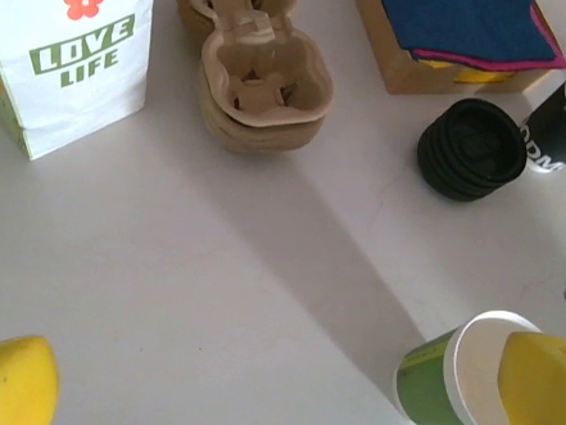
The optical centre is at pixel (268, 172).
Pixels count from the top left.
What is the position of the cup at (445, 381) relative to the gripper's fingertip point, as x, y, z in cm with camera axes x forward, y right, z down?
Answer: (23.3, 11.4, 10.1)
